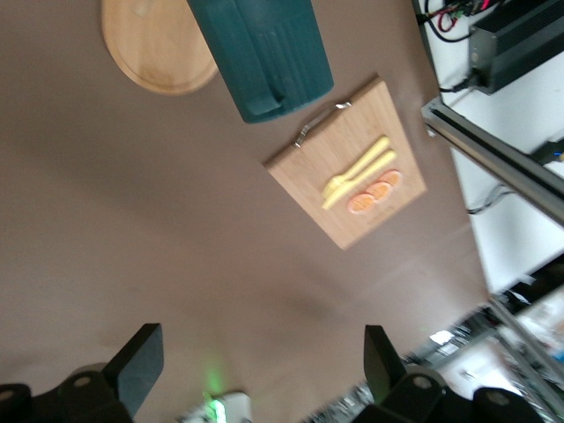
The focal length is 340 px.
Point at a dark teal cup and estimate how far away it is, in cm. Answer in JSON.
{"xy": [265, 43], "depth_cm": 20.4}
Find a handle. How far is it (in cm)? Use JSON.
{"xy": [382, 143], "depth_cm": 62.7}
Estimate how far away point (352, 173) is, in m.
0.647
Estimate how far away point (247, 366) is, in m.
1.072
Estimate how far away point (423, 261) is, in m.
1.050
